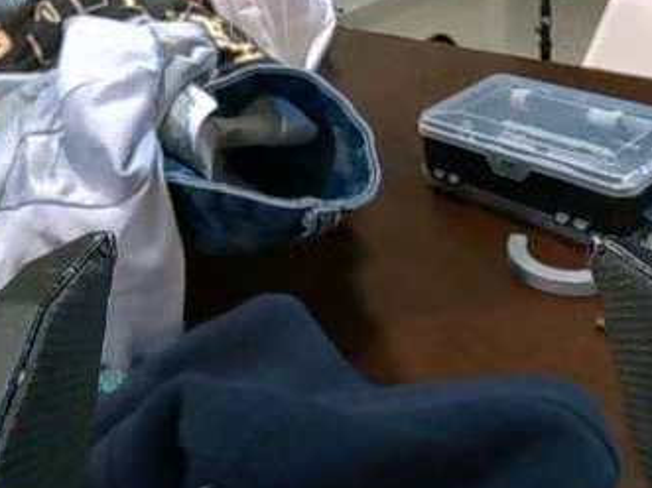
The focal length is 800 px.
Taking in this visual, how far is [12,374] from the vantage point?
0.079m

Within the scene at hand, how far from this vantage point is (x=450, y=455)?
0.568ft

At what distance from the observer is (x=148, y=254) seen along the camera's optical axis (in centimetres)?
28.8

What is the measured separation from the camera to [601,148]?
0.432 metres

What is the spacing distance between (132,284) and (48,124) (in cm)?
6.9

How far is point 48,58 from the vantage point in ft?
1.395

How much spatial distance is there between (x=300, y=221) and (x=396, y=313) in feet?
0.369

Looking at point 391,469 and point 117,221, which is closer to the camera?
point 391,469

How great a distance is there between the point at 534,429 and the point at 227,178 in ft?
0.652

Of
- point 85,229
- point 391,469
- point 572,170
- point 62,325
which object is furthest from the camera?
point 572,170

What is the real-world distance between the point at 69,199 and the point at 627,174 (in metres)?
0.273

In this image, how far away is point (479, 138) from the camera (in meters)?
0.463

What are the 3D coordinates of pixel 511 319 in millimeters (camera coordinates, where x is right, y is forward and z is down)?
(86, 386, 35)

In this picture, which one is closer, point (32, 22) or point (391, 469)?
point (391, 469)

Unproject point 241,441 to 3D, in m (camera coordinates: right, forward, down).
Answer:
(-0.016, 0.156, 0.037)

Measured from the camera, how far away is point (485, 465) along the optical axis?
0.176 meters

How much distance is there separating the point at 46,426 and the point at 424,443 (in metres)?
0.103

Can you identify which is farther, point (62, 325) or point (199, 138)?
point (199, 138)

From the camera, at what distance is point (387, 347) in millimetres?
382

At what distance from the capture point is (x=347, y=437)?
6.50 inches

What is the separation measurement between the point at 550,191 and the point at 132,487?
299 mm

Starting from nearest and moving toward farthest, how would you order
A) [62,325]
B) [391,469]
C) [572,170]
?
[62,325] < [391,469] < [572,170]

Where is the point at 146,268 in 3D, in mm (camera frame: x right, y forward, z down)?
(-65, 288, 9)
